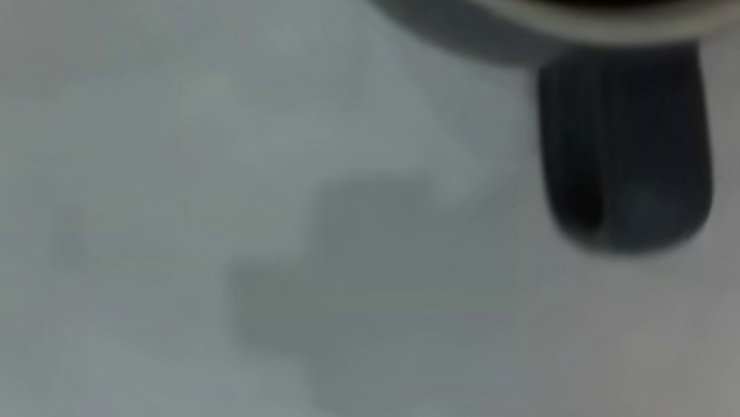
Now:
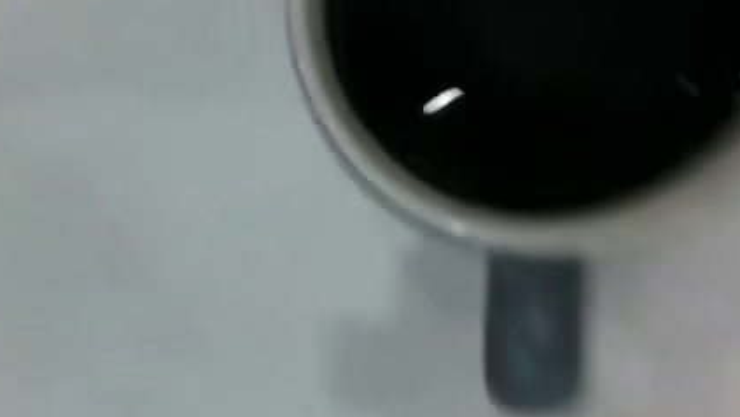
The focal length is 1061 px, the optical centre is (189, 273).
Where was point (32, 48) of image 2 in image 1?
out of view
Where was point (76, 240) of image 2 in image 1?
out of view
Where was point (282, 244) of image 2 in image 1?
out of view
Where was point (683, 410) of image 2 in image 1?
out of view
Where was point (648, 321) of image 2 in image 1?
out of view
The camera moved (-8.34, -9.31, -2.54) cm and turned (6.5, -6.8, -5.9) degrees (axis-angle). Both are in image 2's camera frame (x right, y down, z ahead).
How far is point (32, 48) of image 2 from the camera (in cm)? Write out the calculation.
In image 1: out of view, so can't triangulate
Estimated depth ~ 30.0 cm
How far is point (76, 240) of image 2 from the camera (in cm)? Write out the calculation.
In image 1: out of view, so can't triangulate
Estimated depth ~ 30.2 cm
